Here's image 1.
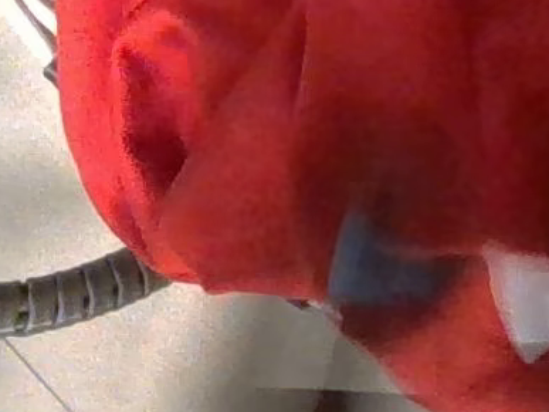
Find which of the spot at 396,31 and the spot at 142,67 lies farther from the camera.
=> The spot at 142,67 lies farther out.
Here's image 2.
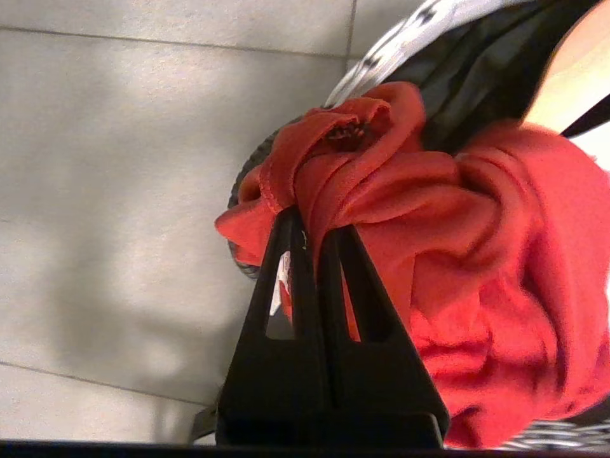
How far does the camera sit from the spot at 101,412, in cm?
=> It's about 76.0 centimeters away.
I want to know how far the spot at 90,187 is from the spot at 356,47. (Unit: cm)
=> Just about 47.7 centimeters.
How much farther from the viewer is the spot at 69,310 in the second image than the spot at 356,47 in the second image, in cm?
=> 13.7 centimeters, approximately.
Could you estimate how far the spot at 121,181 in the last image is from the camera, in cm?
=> The depth is 66.2 centimeters.
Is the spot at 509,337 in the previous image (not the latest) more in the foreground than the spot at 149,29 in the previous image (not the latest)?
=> yep
